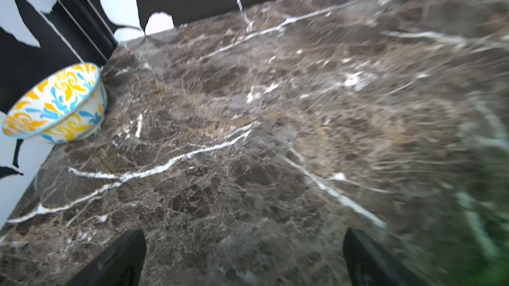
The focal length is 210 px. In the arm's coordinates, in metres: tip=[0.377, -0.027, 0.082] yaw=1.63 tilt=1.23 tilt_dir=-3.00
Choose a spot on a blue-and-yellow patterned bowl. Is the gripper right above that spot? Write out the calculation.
Blue-and-yellow patterned bowl: at (58, 105)
Spot straight below the gripper: (266, 268)
Error right in the picture ≈ -0.288 m
Error up in the picture ≈ 0.197 m
Picture right, in the arm's axes = (cos(yaw), sin(yaw)) = (cos(1.63), sin(1.63)) = (-0.059, 0.998)
Picture up, in the arm's axes = (-sin(yaw), cos(yaw)) = (-0.998, -0.059)
Move = error right * picture right + error up * picture up = -0.288 * (-0.059, 0.998) + 0.197 * (-0.998, -0.059) = (-0.180, -0.299) m
Target = tip + move = (0.377, -0.027) + (-0.180, -0.299) = (0.197, -0.326) m
Length of the move = sqrt((-0.180)^2 + (-0.299)^2) = 0.349 m
Lined up (within 0.02 m)? 0.349 >= 0.02, so no
